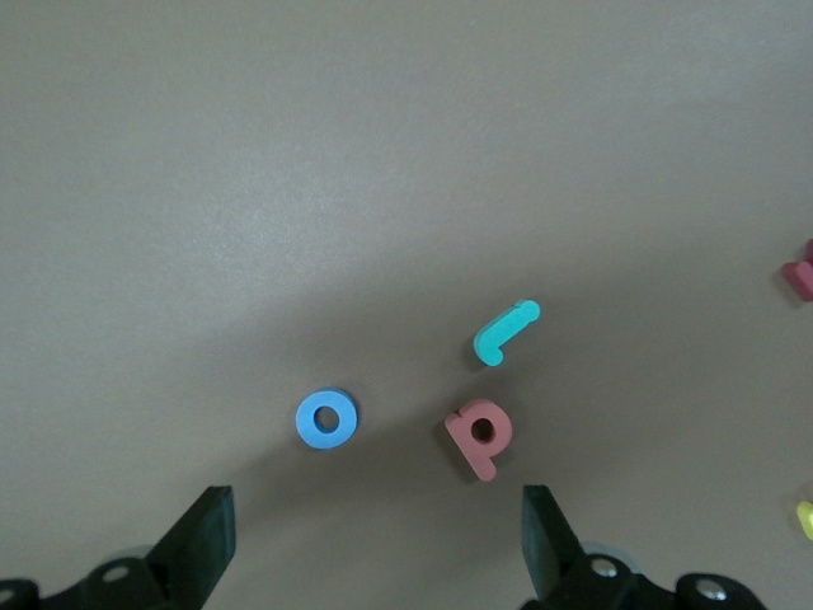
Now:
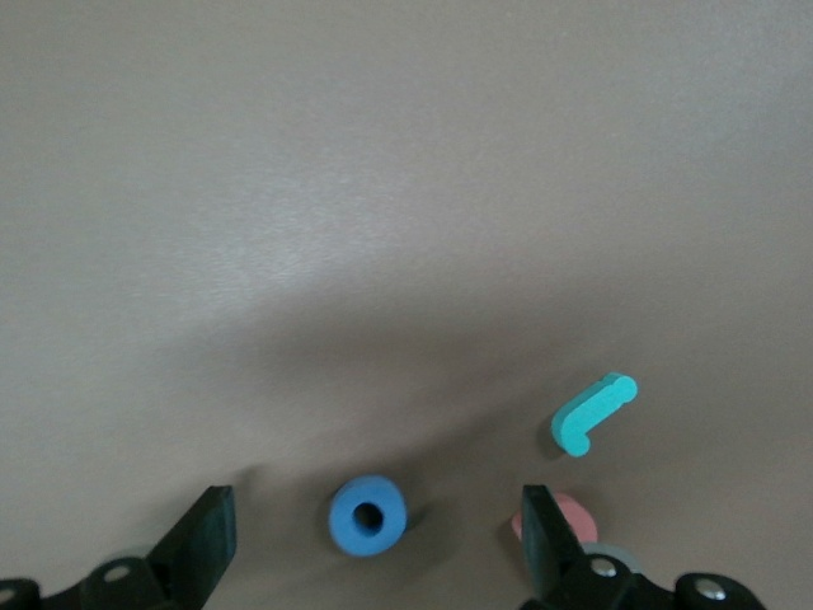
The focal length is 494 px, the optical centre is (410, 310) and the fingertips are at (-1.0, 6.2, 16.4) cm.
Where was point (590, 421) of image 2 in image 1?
[502, 337]
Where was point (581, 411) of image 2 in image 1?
[495, 329]
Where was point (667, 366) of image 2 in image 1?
[566, 291]
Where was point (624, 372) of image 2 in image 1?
[530, 298]
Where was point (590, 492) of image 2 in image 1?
[505, 395]
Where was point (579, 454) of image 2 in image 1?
[495, 364]
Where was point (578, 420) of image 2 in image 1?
[493, 337]
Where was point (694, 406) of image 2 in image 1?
[588, 321]
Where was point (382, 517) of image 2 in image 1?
[337, 417]
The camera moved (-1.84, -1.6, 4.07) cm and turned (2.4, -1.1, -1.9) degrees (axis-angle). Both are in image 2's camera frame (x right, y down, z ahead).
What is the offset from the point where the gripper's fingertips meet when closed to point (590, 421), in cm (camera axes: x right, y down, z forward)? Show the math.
Same point in image 1: (502, 337)
Lens distortion: small
Without the rotation = (502, 337) rotated by (-2.4, 1.1, 1.9) degrees = (511, 361)
Disparity in x = 511 - 590 = -79 px
Pixels from centre = 511 - 410 = 101 px
Depth = (focal length * move right - pixels from centre * move ahead) / disparity = (494 * (-1.84) - 101 * 4.07) / (-79) = (-908.96 - 411.07) / (-79) = -1320.03 / (-79) = 16.7 cm
Right of the camera = (x - centre x) * depth / focal length = (590 - 410) * 16.7 / 494 = 6.1 cm
Down from the camera = (y - centre y) * depth / focal length = (421 - 310) * 16.7 / 494 = 3.8 cm
Offset = (right, down, depth) - fingertips = (6.1, 3.8, 16.7) - (-1.0, 6.2, 16.4) = (7.1, -2.4, 0.3) cm
Would closing now pinch that exact spot? no
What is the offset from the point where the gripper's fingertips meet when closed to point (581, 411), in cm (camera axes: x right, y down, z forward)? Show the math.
Same point in image 1: (495, 329)
Lens distortion: small
Without the rotation = (495, 329) rotated by (-2.4, 1.1, 1.9) degrees = (504, 353)
Disparity in x = 504 - 581 = -77 px
Pixels from centre = 504 - 410 = 94 px
Depth = (focal length * move right - pixels from centre * move ahead) / disparity = (494 * (-1.84) - 94 * 4.07) / (-77) = (-908.96 - 382.58) / (-77) = -1291.54 / (-77) = 16.8 cm
Right of the camera = (x - centre x) * depth / focal length = (581 - 410) * 16.8 / 494 = 5.8 cm
Down from the camera = (y - centre y) * depth / focal length = (411 - 310) * 16.8 / 494 = 3.4 cm
Offset = (right, down, depth) - fingertips = (5.8, 3.4, 16.8) - (-1.0, 6.2, 16.4) = (6.8, -2.8, 0.4) cm
Would closing now pinch that exact spot? no
